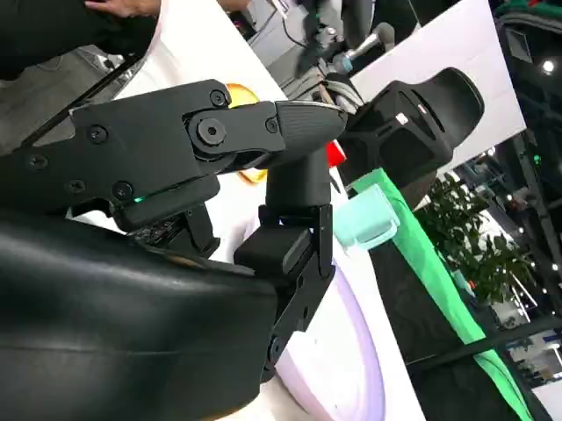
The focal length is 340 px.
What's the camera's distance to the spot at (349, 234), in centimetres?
Roughly 59.3 cm.
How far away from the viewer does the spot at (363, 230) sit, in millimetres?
Maybe 586 mm.
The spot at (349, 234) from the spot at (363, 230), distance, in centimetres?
Roughly 2.6 cm.
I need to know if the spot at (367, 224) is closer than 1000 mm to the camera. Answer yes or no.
yes
